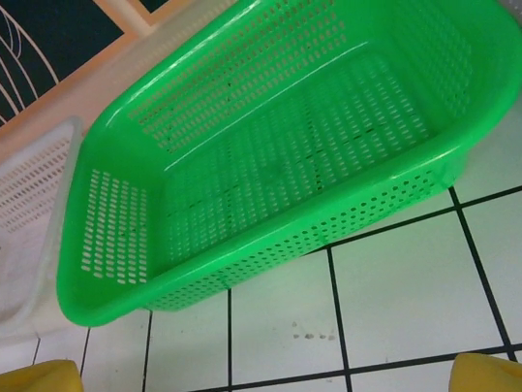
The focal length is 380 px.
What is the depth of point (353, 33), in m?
0.373
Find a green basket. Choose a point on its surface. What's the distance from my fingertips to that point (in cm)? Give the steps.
Where the fingertips would meet: at (262, 378), depth: about 9.3 cm
Green basket: at (284, 146), depth: about 38.6 cm
Forward = object depth - fingertip depth = 38.6 - 9.3 = 29.3 cm
Right of the fingertips: about 2.8 cm
Down from the fingertips: about -12.6 cm
Distance = sqrt(forward^2 + right^2 + down^2) = sqrt(29.3^2 + 2.8^2 + (-12.6)^2) = 32.0 cm
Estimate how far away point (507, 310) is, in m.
0.231
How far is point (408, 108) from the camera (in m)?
0.324
